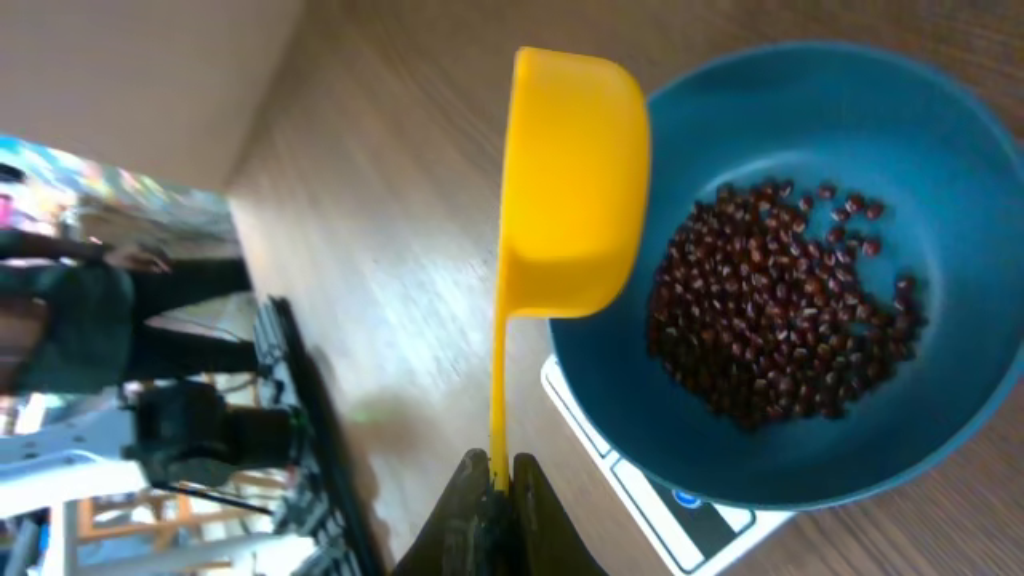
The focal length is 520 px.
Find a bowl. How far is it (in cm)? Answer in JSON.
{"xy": [812, 112], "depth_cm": 20.6}
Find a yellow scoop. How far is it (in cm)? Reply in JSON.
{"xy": [578, 141], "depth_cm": 10.5}
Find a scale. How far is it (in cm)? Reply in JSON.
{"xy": [701, 533], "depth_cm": 26.3}
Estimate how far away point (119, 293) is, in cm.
149.2
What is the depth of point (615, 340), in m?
0.265
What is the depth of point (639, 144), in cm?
10.8
